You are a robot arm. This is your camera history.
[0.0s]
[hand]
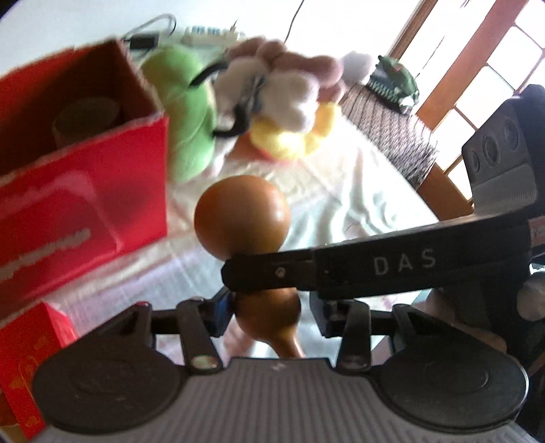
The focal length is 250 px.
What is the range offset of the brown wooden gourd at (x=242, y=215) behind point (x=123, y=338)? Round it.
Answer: 5 centimeters farther.
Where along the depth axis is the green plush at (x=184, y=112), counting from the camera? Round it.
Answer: Approximately 17 centimeters.
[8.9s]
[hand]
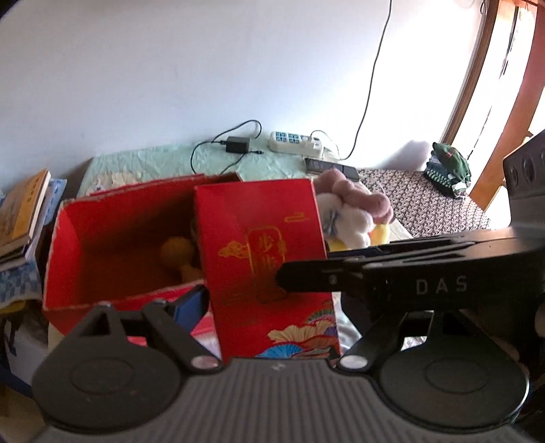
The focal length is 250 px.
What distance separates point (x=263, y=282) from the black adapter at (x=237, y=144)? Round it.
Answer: I'd say 60 centimeters.
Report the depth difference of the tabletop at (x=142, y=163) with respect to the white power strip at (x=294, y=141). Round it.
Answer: -16 centimeters.
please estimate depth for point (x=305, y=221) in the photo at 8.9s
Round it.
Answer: 15 centimeters, roughly.
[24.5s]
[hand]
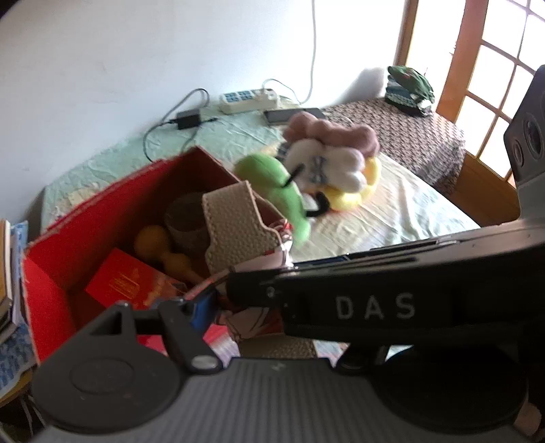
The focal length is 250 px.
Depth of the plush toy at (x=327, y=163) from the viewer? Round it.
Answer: Looks like 33 centimeters.
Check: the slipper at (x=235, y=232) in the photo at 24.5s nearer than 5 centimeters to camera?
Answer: No.
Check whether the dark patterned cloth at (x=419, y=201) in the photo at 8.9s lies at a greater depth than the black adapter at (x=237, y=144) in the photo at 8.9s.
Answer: Yes.
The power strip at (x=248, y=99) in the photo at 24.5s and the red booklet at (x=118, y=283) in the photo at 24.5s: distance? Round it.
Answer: It's about 56 centimeters.
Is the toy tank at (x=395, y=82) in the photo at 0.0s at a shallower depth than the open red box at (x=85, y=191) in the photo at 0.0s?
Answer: No.
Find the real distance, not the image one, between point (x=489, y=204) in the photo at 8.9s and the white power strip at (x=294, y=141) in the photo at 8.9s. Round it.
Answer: Best guess: 123 centimeters.
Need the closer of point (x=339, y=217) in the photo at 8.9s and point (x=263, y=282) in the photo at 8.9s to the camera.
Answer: Point (x=263, y=282) in the photo at 8.9s is closer.
